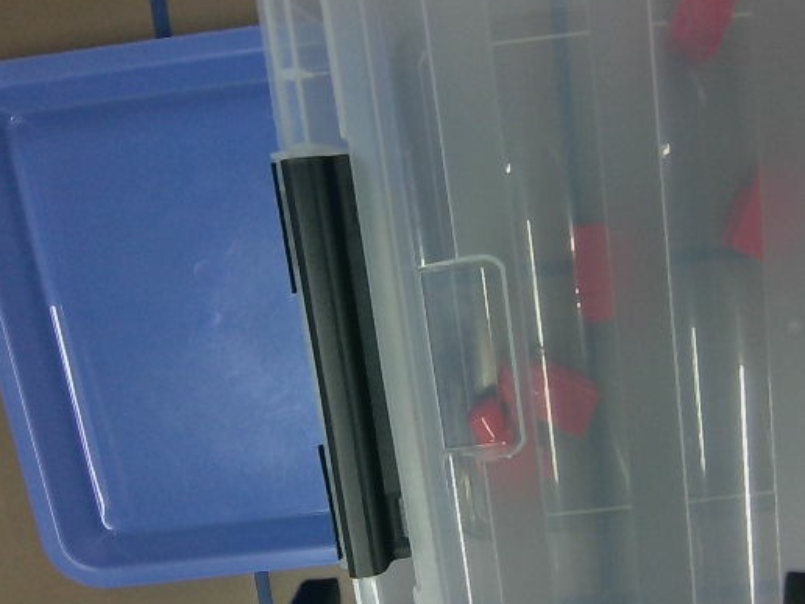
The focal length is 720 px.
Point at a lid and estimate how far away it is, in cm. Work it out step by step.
Pixel: (156, 375)
Edges: (110, 47), (184, 579)
Size in the image = √((184 - 110)² + (579 - 47)²) = 537 px
Physical size ≈ 32.9 cm
Distance = focal length · physical size / size in the image = 720 · 32.9 / 537 = 44.1 cm
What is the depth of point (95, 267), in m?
0.449
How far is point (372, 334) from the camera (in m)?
0.288
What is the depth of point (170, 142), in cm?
43.4
